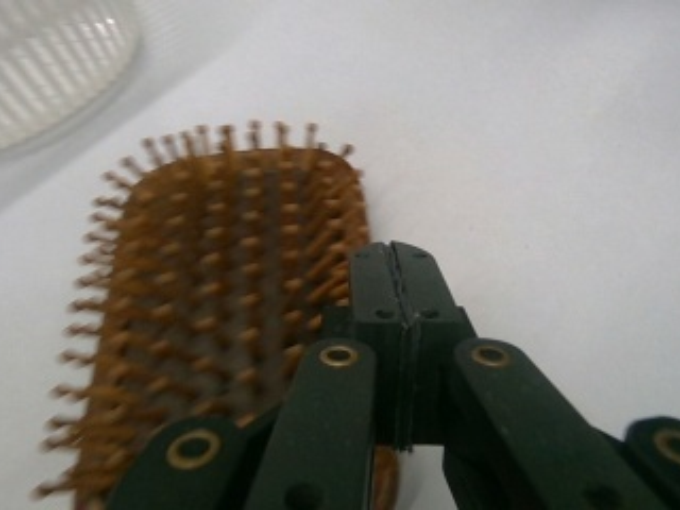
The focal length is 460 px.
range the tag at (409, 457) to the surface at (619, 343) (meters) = no tag visible
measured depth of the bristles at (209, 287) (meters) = 0.127
